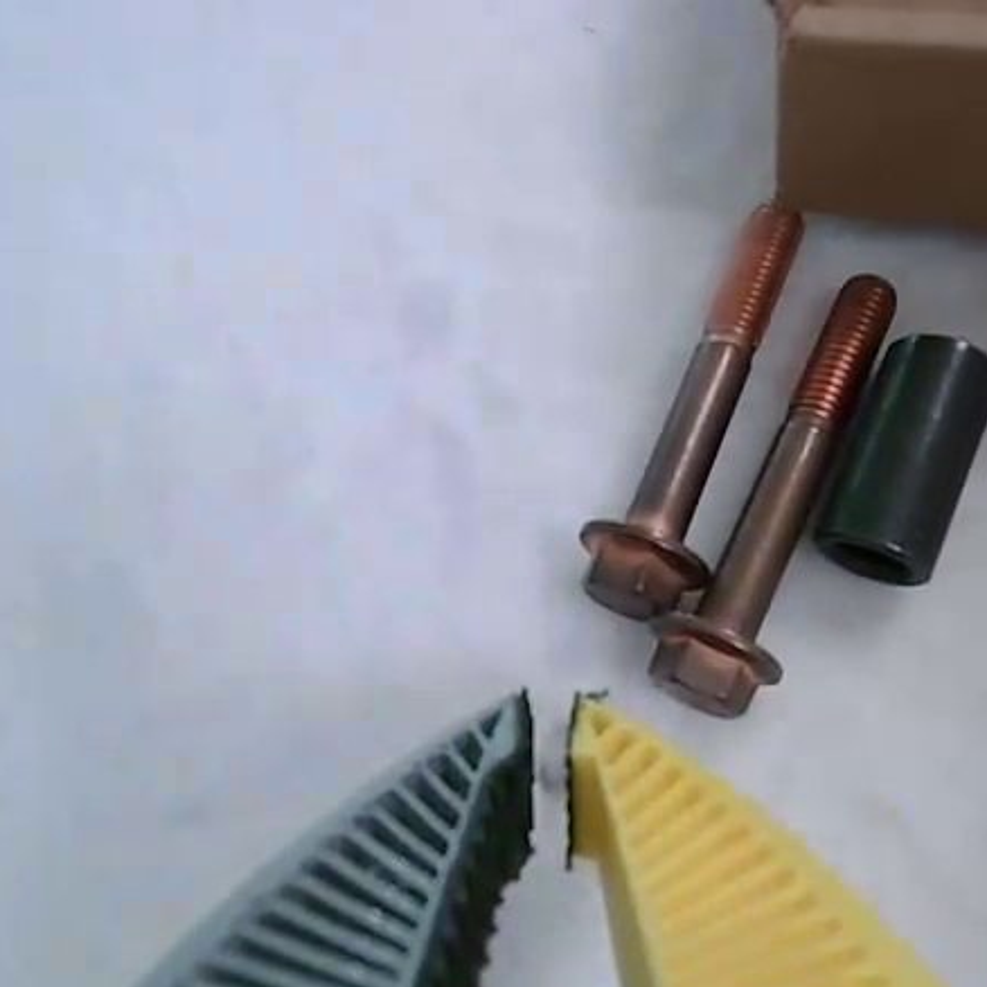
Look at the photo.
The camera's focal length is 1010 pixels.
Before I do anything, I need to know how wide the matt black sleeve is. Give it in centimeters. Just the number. 1.8
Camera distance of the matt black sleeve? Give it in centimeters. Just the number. 14.5
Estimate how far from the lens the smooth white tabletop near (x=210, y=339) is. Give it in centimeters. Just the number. 19.3
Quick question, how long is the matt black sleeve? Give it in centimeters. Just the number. 3.8
